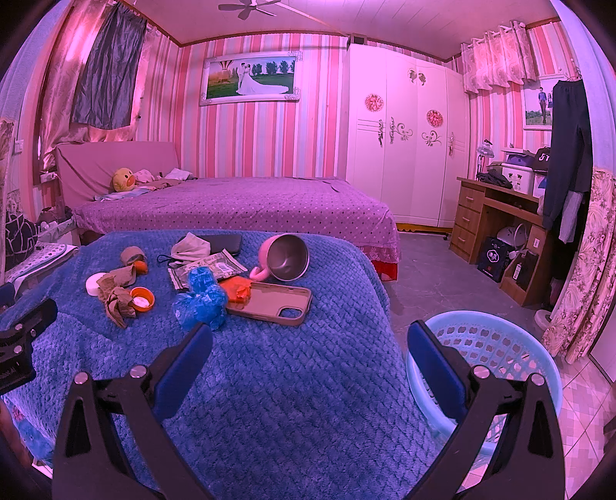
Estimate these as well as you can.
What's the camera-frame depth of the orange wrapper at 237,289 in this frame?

About 34.9 cm.

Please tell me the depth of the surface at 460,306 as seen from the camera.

The depth is 118.9 cm.

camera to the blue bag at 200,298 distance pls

Roughly 26.3 cm.

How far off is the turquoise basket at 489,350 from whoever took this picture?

Estimated at 29.3 cm.

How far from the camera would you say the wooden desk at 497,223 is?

That's 161.4 cm.

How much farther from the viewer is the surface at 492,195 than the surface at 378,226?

By about 40.3 cm.

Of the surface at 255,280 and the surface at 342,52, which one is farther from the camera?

The surface at 342,52 is farther.

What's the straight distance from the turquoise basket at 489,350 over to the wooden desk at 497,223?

Roughly 195.0 cm in a straight line.

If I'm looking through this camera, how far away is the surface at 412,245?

I'd estimate 216.7 cm.

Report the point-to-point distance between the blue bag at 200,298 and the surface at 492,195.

Approximately 218.7 cm.

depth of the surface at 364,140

I'd say 225.4 cm.

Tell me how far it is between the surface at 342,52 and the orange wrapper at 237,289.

About 341.6 cm apart.

